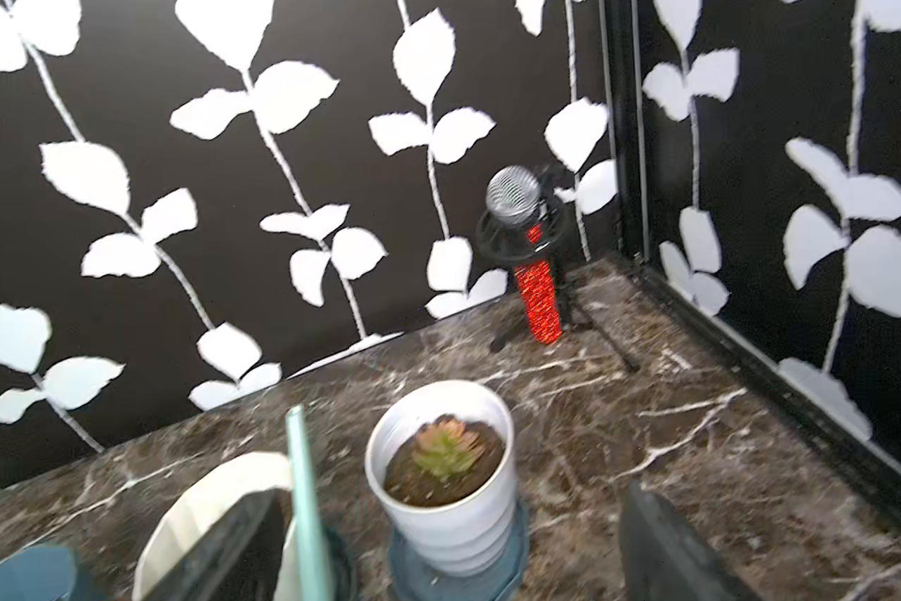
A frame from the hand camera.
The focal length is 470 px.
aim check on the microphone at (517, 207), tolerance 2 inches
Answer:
no
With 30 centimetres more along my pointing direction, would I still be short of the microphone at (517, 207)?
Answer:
yes
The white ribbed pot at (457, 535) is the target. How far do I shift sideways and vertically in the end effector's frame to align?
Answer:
0.9 centimetres right; 27.5 centimetres down
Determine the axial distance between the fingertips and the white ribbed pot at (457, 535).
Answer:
17.5 centimetres
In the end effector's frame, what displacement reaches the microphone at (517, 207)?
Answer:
6.9 centimetres right; 9.3 centimetres down; 36.3 centimetres forward
